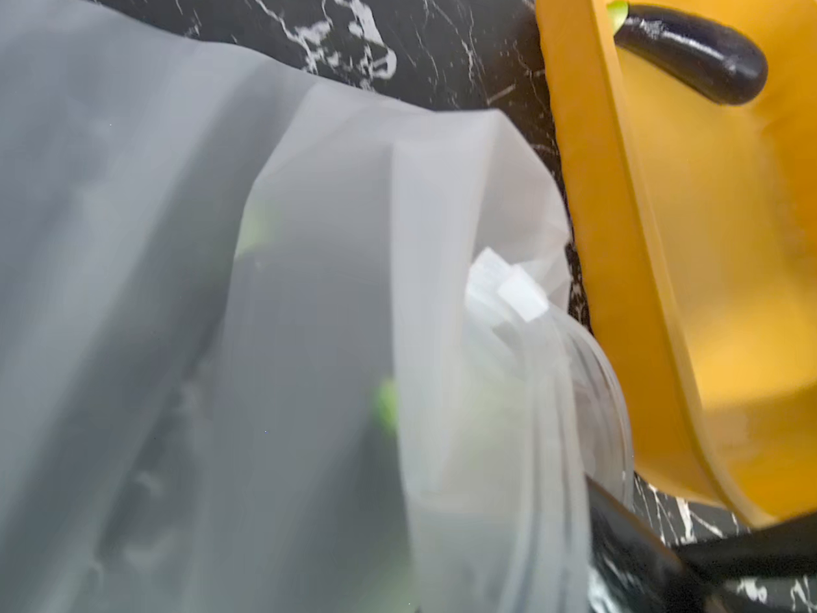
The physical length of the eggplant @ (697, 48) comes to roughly 12.8 centimeters.
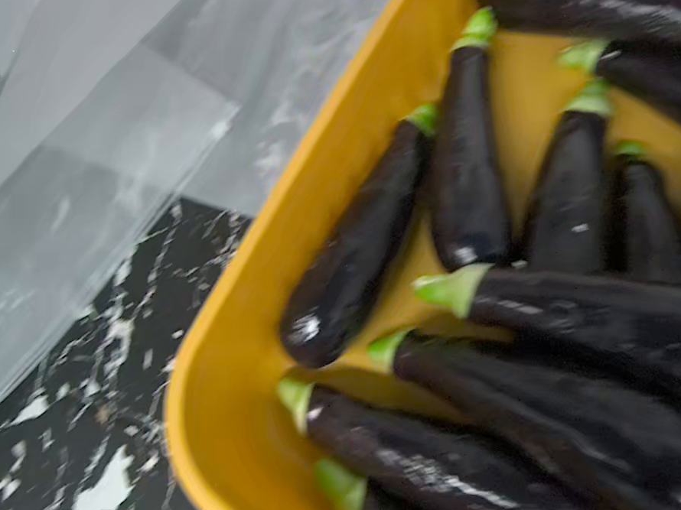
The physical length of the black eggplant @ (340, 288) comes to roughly 13.4 centimeters.
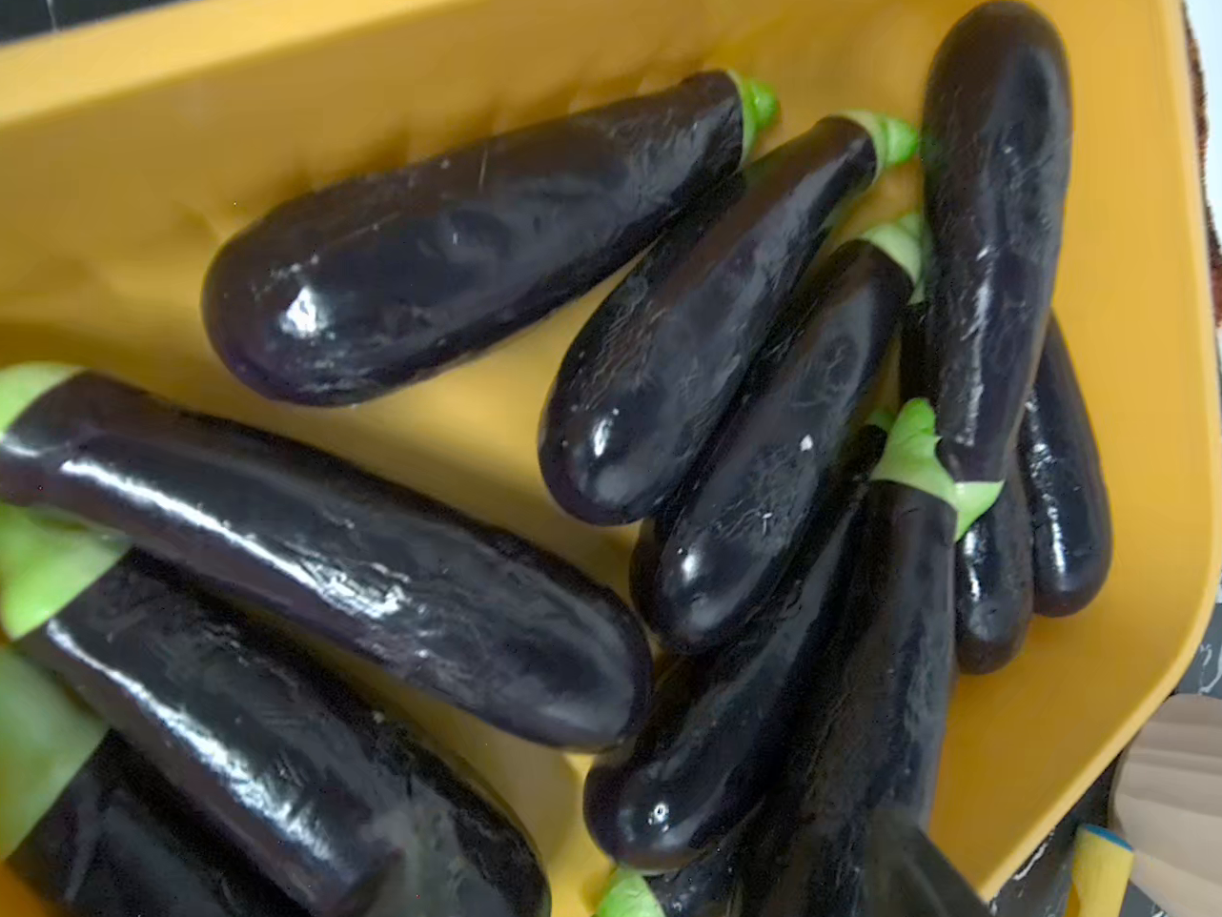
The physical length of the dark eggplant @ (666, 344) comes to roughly 13.0 centimeters.
